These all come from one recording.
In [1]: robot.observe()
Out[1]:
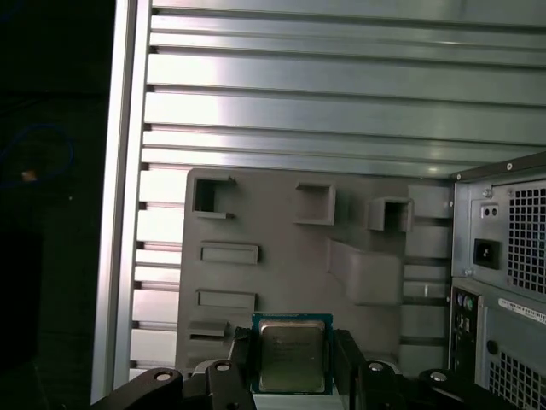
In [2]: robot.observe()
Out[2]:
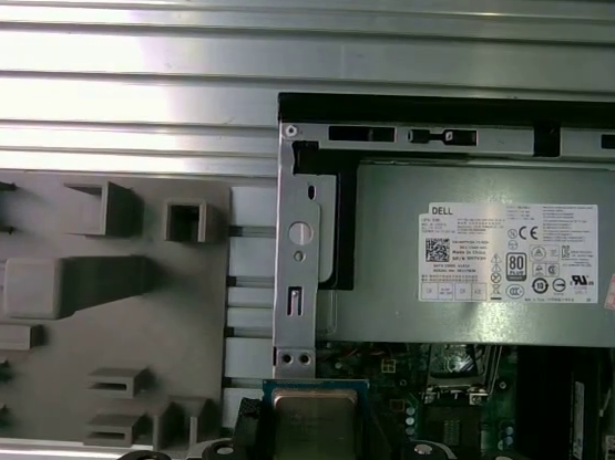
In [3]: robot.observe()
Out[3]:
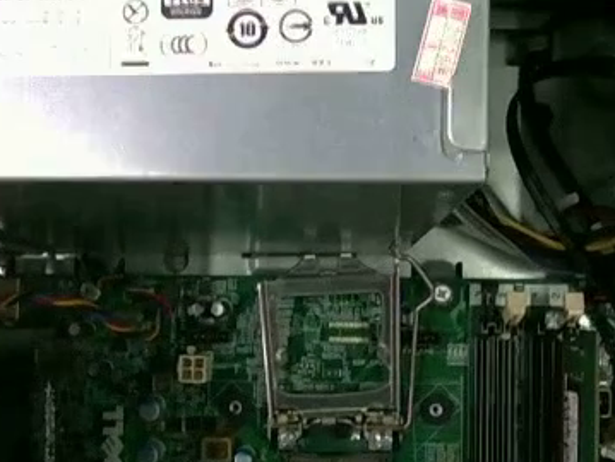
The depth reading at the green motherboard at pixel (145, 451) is 24.8 cm.
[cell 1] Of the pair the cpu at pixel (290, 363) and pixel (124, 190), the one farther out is pixel (124, 190).
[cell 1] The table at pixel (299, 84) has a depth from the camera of 34.0 cm.
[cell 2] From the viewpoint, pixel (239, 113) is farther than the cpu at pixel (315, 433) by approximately 20.3 cm.
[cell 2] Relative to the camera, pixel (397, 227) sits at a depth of 18.9 cm.
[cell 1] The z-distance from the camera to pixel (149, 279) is 33.9 cm.
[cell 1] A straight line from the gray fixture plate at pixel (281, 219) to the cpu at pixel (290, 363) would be 19.2 cm long.
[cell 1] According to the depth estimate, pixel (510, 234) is 26.9 cm from the camera.
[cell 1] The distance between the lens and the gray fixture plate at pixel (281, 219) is 33.1 cm.
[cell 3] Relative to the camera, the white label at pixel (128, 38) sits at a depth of 12.0 cm.
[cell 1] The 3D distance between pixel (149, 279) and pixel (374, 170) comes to 25.2 cm.
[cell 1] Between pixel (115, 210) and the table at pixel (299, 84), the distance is 22.5 cm.
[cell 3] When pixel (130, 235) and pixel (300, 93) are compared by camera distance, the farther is pixel (130, 235).
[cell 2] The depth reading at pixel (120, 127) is 34.8 cm.
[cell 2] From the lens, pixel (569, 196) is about 19.2 cm away.
